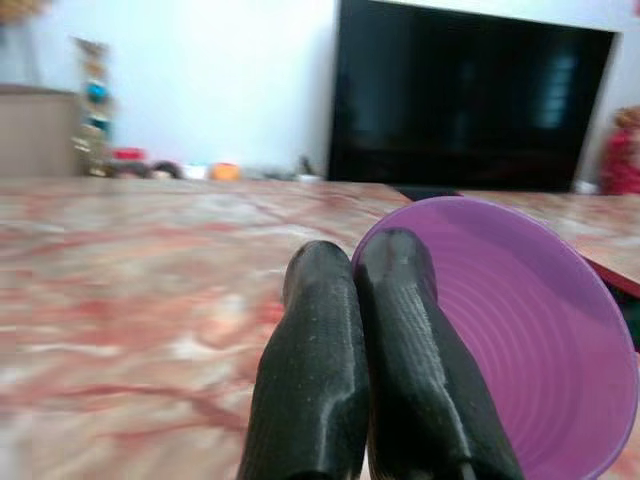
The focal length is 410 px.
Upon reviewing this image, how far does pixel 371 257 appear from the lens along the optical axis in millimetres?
93

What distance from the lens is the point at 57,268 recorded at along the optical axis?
476mm

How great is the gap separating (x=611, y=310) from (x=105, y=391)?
1.050ft

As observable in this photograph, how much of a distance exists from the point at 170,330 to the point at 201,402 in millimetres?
102

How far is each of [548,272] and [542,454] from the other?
0.155 feet

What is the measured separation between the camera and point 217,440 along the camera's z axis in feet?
0.865

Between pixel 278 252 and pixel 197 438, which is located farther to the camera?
pixel 278 252

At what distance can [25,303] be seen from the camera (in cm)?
40.1

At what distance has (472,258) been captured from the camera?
0.121 meters

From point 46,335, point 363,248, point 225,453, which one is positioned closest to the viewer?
point 363,248

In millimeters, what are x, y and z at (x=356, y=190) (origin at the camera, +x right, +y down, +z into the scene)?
(79, -110, 963)

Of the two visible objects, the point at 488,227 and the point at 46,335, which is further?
the point at 46,335

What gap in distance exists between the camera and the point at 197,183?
929 mm

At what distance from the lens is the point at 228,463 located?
24.9 cm

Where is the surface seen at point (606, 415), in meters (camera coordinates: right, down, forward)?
(0.064, 0.041, 0.091)

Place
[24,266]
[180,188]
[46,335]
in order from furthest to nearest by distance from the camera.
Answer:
[180,188] > [24,266] > [46,335]

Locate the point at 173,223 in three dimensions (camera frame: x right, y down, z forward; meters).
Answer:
(-0.246, -0.021, 0.662)

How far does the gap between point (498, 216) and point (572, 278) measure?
26mm

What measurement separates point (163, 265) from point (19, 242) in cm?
21.9

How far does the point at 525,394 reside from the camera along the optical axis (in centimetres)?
10.8

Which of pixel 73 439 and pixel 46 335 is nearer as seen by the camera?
pixel 73 439

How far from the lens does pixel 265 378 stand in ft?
0.203

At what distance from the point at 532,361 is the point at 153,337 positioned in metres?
0.333
